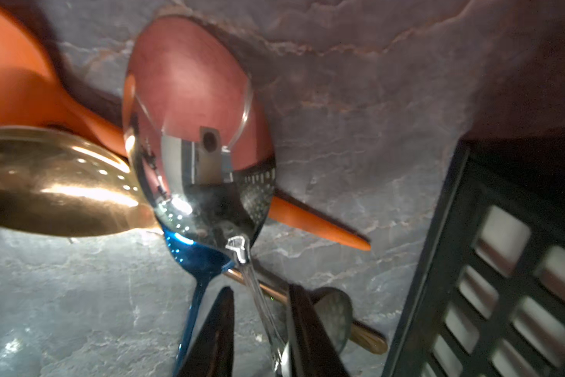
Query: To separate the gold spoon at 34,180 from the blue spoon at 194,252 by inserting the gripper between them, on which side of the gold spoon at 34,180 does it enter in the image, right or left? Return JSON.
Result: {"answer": "right"}
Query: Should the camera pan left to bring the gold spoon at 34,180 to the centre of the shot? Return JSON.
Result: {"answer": "yes"}
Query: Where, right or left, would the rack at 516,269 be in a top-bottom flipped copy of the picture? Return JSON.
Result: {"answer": "right"}
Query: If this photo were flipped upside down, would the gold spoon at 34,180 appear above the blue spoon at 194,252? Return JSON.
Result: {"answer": "no"}
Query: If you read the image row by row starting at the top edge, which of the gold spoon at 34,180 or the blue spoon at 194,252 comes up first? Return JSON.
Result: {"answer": "the gold spoon"}
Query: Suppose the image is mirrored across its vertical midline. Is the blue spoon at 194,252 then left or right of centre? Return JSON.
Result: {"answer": "right"}
